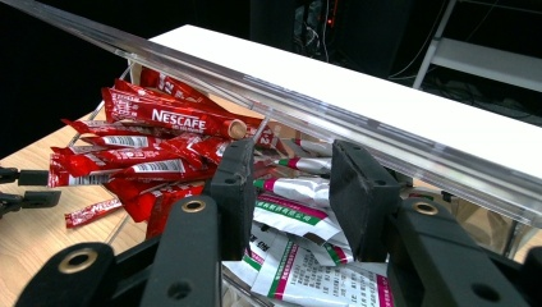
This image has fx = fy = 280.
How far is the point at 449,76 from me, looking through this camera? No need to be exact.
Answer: 73 inches.
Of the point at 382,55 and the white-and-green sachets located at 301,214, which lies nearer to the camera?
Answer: The white-and-green sachets located at 301,214.
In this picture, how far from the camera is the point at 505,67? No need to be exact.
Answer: 55 inches.
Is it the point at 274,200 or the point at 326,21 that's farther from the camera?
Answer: The point at 326,21.
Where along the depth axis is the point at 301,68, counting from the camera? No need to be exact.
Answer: 8 inches.
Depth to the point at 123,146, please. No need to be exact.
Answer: 7 inches.
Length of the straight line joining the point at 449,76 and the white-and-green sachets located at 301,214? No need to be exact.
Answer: 85 inches.
